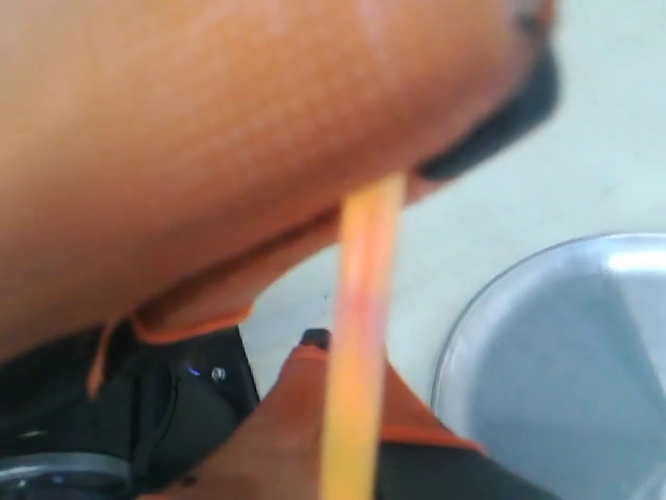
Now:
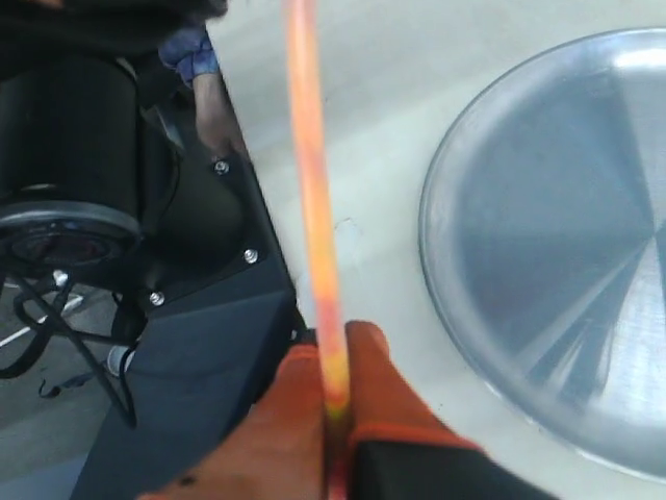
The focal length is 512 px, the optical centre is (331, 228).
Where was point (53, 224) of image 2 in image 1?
[41, 480]
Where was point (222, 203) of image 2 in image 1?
[219, 419]
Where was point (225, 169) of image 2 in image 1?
[222, 376]
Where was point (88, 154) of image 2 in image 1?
[85, 392]
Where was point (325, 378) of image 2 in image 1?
moved
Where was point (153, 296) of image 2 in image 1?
out of view
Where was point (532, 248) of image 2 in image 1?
[555, 464]
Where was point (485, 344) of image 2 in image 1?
out of view
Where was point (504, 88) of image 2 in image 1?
[501, 288]
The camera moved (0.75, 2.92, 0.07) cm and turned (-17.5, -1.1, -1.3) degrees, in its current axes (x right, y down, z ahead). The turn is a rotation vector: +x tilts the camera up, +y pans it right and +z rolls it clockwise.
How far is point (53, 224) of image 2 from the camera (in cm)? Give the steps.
In image 1: (41, 480)
Lens distortion: small
Corrected for the turn = (41, 480) rotated by (17.5, 1.1, 1.3) degrees = (76, 299)
Disparity in y = 299 - 224 = 75 px
Pixels from centre = 299 - 228 = 71 px
Depth = (focal length * move down - pixels from centre * move ahead) / disparity = (512 * 2.92 - 71 * 0.07) / 75 = (1495.04 - 4.97) / 75 = 1490.07 / 75 = 19.9 cm
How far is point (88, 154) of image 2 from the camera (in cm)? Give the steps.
In image 1: (85, 392)
Lens distortion: small
Corrected for the turn = (85, 392) rotated by (17.5, 1.1, 1.3) degrees = (106, 225)
Disparity in y = 225 - 154 = 71 px
Pixels from centre = 225 - 228 = -3 px
Depth = (focal length * move down - pixels from centre * move ahead) / disparity = (512 * 2.92 - (-3) * 0.07) / 71 = (1495.04 - (-0.21)) / 71 = 1495.25 / 71 = 21.1 cm
